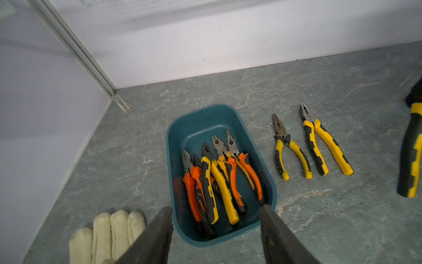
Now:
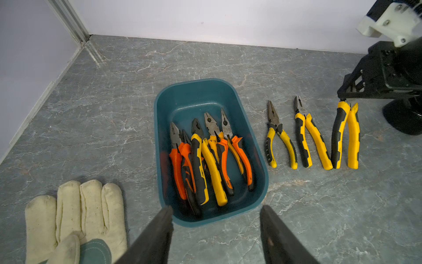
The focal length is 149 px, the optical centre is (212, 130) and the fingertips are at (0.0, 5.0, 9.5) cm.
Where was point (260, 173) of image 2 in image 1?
[269, 187]
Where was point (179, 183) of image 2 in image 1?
[194, 205]
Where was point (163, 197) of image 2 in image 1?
[177, 219]
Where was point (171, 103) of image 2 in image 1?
[181, 132]
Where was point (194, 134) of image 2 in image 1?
[203, 157]
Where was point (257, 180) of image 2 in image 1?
[267, 194]
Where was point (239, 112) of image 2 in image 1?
[242, 130]
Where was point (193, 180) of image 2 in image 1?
[204, 201]
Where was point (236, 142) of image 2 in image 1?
[242, 159]
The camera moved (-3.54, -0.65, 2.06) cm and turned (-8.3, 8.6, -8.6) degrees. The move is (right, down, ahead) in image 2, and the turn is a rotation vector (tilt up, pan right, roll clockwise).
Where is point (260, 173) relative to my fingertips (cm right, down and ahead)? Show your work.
Same point in image 1: (269, 187)
Lens distortion: small
Corrected for the turn = (269, 187) rotated by (8.3, -8.6, 8.6) degrees = (236, 167)
Parallax in x = 236 - 260 = -24 px
Pixels from centre = 236 - 212 = 24 px
Depth = (focal length * move right - pixels from centre * move ahead) / parallax = (149 * (-3.54) - 24 * 2.06) / (-24) = (-527.46 - 49.44) / (-24) = -576.9 / (-24) = 24.0 cm
Right of the camera ≈ 7.7 cm
Down from the camera ≈ 6.6 cm
From the fingertips = (right, down, depth) - fingertips = (7.7, 6.6, 24.0) - (0.0, 5.0, 9.5) = (7.7, 1.6, 14.5) cm
Would the fingertips close on that exact spot? no
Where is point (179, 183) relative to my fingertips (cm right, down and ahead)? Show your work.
Same point in image 1: (194, 205)
Lens distortion: small
Corrected for the turn = (194, 205) rotated by (8.3, -8.6, 8.6) degrees = (163, 177)
Parallax in x = 163 - 179 = -16 px
Pixels from centre = 163 - 212 = -49 px
Depth = (focal length * move right - pixels from centre * move ahead) / parallax = (149 * (-3.54) - (-49) * 2.06) / (-16) = (-527.46 - (-100.94)) / (-16) = -426.52 / (-16) = 26.7 cm
Right of the camera ≈ -5.9 cm
Down from the camera ≈ 8.9 cm
From the fingertips = (right, down, depth) - fingertips = (-5.9, 8.9, 26.7) - (0.0, 5.0, 9.5) = (-5.9, 3.9, 17.2) cm
Would the fingertips close on that exact spot? no
